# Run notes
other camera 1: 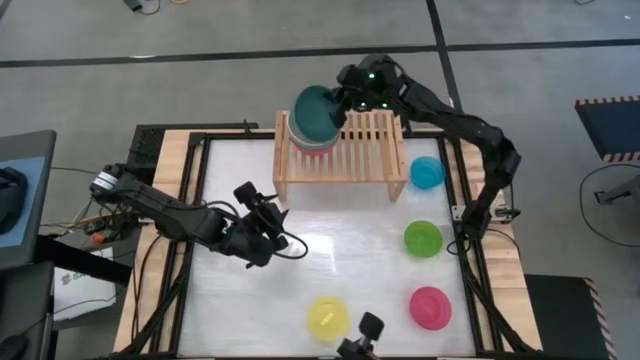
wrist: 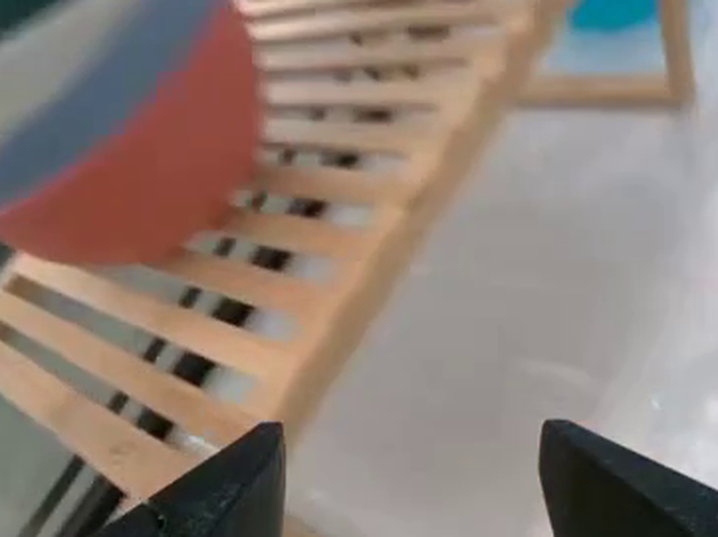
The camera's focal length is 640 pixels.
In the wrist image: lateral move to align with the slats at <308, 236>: left: 2.9 centimeters
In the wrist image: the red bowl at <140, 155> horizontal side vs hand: left
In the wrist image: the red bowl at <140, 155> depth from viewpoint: 22.8 centimeters
